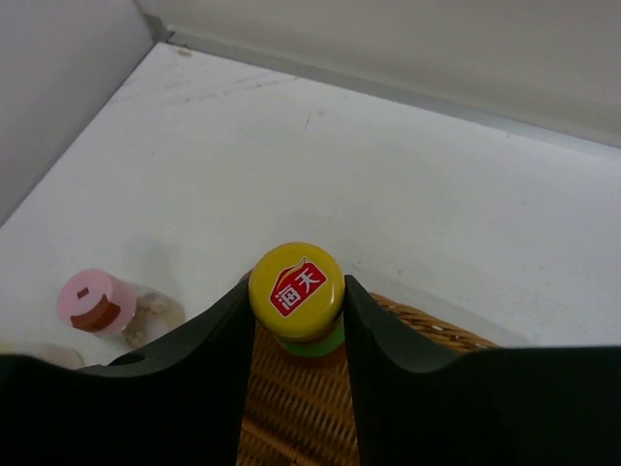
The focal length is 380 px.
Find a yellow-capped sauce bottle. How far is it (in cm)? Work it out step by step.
Location: (296, 291)
Opposite edges: (251, 306), (341, 304)
Size in pixels = sqrt((341 - 251)**2 + (306 - 304)**2) = 90 px
Physical size ~ 3.0 cm
Distance from the camera = focal length * physical size / size in pixels = 380 * 3.0 / 90 = 12.7 cm
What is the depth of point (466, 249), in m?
0.369
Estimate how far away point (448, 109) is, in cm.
44.5
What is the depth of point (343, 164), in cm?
43.2
